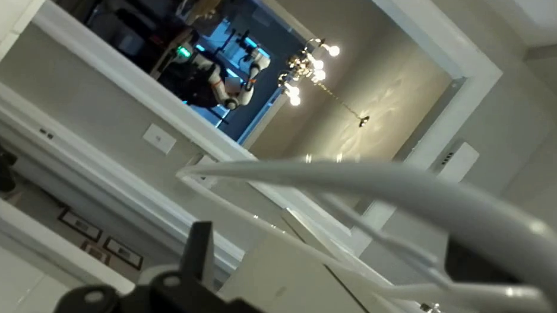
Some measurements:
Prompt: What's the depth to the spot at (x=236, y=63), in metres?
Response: Estimated at 4.25 metres.

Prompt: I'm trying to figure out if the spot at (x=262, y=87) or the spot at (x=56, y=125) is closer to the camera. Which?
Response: I'd say the spot at (x=56, y=125).

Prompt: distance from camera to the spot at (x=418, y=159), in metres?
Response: About 1.93 metres.

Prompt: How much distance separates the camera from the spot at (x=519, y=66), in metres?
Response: The depth is 2.00 metres.

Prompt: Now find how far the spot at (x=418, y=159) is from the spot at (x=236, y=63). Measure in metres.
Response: 2.69 metres

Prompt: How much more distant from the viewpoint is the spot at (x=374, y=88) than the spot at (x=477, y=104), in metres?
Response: About 2.35 metres further away.

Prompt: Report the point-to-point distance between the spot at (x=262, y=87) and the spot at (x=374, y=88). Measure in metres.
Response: Somewhere around 1.09 metres.

